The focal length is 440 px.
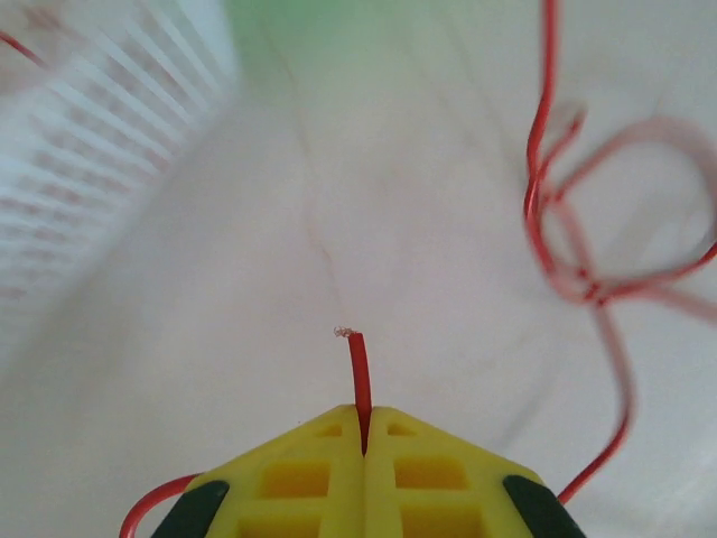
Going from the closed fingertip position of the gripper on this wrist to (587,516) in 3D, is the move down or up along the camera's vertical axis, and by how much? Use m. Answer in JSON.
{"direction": "down", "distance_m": 0.064}

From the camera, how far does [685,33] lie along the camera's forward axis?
199mm

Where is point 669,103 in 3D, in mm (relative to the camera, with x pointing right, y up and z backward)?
(139, 74, -195)

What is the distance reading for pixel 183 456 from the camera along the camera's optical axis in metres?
0.213

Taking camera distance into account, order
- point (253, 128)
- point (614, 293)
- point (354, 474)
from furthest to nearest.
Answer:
point (253, 128) > point (614, 293) > point (354, 474)

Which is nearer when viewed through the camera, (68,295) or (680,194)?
(680,194)

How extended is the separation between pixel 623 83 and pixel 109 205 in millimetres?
249

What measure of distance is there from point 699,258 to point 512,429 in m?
0.106

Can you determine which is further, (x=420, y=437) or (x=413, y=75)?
(x=413, y=75)

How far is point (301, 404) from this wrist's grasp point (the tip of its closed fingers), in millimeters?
119

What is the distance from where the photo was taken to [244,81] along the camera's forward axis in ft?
0.795

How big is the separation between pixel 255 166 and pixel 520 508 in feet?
0.684

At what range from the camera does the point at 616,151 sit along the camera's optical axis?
0.196 m

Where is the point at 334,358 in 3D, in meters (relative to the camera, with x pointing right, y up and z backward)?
(-0.012, -0.042, -0.206)

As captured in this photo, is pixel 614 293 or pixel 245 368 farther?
pixel 245 368

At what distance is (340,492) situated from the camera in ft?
0.201

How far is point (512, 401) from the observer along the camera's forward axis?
0.615ft

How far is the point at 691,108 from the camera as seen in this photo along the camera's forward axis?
0.632ft

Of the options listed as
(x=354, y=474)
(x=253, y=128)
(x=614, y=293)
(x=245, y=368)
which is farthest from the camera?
(x=253, y=128)

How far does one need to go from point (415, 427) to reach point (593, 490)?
140mm

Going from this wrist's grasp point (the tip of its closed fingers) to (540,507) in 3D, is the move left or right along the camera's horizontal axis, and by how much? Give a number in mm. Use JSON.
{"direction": "right", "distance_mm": 22}

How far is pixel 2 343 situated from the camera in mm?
215

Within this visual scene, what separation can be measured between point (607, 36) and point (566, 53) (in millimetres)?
20

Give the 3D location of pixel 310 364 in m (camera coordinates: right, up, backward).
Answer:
(-0.023, -0.046, -0.208)

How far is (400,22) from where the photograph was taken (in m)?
0.229

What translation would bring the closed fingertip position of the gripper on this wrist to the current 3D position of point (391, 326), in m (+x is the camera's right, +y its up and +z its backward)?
(0.013, 0.008, -0.110)

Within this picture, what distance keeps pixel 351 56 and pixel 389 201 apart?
3.28 inches
